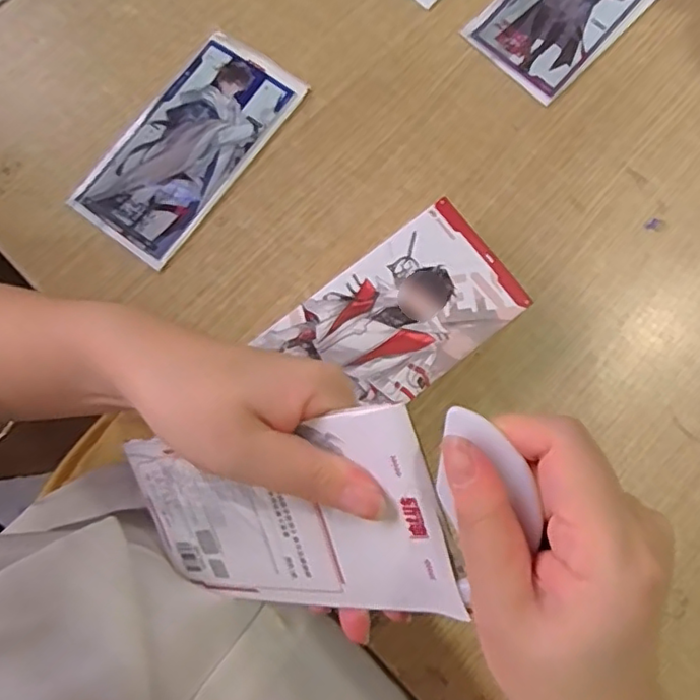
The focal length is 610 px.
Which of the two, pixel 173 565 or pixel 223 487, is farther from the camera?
pixel 173 565

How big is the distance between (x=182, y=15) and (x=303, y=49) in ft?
0.300

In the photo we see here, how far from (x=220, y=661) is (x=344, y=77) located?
0.362 m

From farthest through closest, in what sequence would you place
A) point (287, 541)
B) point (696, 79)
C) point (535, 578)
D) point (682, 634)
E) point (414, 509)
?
point (696, 79), point (682, 634), point (287, 541), point (414, 509), point (535, 578)

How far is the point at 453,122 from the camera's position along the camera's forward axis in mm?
411

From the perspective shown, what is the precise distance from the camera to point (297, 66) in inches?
16.92

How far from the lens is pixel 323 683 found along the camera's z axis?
31.4 cm

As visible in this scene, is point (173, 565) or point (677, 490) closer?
point (173, 565)

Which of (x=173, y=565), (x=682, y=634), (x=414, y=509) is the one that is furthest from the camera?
(x=682, y=634)

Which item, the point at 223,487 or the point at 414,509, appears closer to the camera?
the point at 414,509

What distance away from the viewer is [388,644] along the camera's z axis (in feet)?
1.211

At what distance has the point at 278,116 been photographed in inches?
16.47

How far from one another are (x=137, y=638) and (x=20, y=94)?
379 millimetres

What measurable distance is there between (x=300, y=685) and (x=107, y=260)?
0.282 m

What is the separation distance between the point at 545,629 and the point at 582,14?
41.3 cm

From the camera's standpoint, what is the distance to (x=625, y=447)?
1.224 feet

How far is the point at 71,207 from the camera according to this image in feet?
1.387

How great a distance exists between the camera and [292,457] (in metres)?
0.226

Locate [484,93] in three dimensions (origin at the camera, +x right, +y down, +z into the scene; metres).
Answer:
(0.095, -0.182, 0.413)

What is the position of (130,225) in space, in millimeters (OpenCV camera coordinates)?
(-146, -85, 415)

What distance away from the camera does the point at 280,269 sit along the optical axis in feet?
1.334

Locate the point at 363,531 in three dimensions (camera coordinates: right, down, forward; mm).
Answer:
(6, 69, 242)

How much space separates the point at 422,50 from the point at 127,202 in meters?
0.233
